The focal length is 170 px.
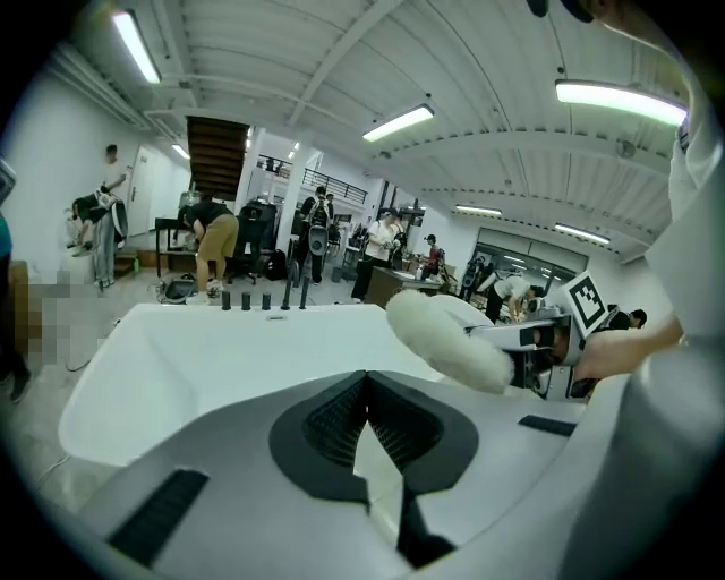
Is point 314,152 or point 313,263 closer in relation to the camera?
point 313,263

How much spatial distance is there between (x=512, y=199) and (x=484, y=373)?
4.60 m

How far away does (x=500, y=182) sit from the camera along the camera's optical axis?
2469mm

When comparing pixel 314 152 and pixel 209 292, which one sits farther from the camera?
pixel 314 152

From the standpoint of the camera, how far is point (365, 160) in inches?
123.31

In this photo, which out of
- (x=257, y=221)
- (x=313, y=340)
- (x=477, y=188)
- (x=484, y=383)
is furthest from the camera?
(x=477, y=188)

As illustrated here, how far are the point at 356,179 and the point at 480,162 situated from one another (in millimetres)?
4997

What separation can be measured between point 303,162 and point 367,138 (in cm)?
123.0

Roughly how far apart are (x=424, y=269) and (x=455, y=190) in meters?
3.34

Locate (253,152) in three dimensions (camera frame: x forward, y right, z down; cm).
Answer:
(244.9, -216.4, -270.2)

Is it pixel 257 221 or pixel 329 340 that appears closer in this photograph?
pixel 329 340

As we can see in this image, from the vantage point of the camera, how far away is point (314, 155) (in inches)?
236.15

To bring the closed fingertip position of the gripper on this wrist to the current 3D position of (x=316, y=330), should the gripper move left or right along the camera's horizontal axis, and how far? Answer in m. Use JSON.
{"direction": "left", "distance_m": 0.276}

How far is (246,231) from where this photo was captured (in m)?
2.00

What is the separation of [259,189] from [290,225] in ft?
6.12

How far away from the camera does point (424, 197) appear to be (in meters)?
4.38

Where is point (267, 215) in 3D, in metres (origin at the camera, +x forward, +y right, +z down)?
(2.751, -1.759, -1.368)

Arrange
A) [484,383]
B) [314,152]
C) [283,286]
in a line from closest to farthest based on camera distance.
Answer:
[484,383] < [283,286] < [314,152]

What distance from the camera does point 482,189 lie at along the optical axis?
3050mm

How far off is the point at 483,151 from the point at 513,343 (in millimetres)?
3196

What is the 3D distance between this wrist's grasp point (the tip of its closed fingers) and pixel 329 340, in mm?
943

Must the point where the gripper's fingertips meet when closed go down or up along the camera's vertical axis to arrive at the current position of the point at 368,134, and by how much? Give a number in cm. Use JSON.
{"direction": "up", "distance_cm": 224.8}

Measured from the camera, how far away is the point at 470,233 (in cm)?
470.6

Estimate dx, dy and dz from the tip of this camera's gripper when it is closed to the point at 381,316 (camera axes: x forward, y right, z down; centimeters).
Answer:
(109.0, 11.4, 13.4)

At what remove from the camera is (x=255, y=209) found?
1.94 meters

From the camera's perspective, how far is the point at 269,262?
270.1 cm

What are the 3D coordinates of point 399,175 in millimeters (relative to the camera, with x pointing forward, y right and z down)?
(3684, 864, -2829)
